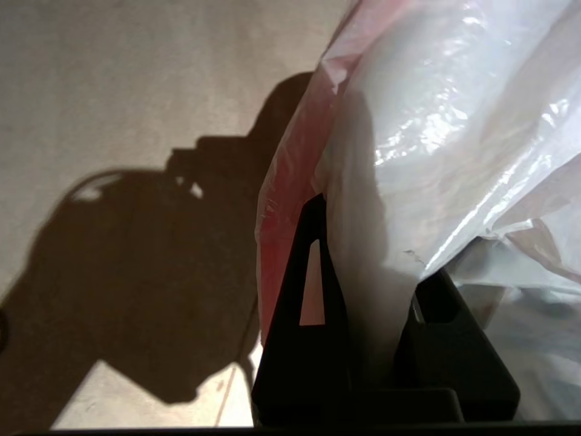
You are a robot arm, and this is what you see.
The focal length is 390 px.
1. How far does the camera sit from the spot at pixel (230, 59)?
Approximately 0.368 m.
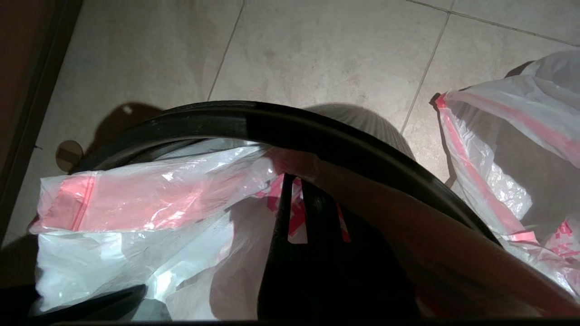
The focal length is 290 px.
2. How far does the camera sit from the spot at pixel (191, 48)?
Approximately 0.492 m.
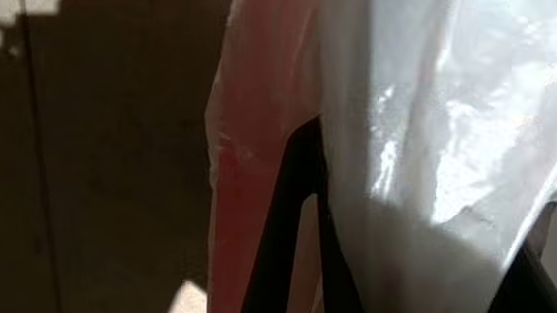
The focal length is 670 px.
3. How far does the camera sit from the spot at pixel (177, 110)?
Approximately 0.360 m.
